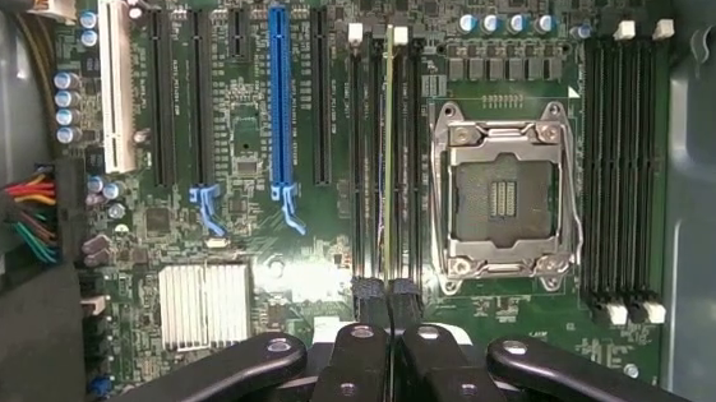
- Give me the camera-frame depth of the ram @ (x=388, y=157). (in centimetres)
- 26 centimetres
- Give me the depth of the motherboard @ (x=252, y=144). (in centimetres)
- 27 centimetres
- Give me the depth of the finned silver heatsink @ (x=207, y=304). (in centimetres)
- 26 centimetres
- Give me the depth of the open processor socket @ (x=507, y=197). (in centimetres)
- 27 centimetres
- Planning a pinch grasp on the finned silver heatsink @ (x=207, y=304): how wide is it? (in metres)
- 0.05 metres
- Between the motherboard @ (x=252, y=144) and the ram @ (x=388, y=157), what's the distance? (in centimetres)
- 7 centimetres
